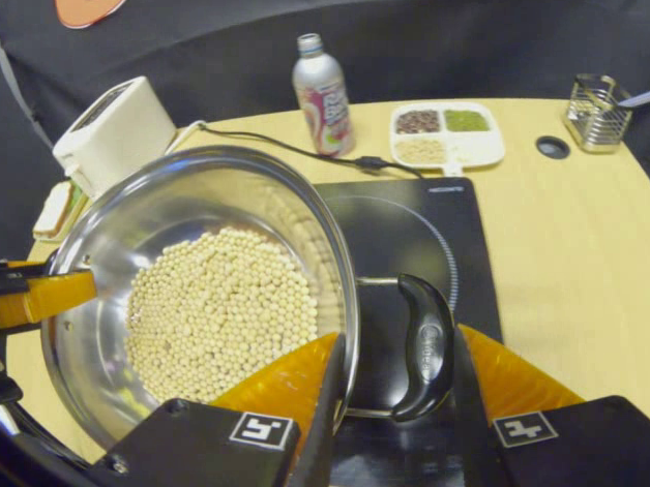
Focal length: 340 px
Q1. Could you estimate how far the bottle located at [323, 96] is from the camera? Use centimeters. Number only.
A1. 37.6

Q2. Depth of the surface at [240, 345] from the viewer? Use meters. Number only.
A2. 0.206

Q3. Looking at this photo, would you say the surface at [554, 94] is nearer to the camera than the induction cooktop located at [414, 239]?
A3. no

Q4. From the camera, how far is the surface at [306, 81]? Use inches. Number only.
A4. 14.2

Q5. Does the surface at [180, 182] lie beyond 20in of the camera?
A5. no

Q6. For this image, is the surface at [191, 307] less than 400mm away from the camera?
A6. yes

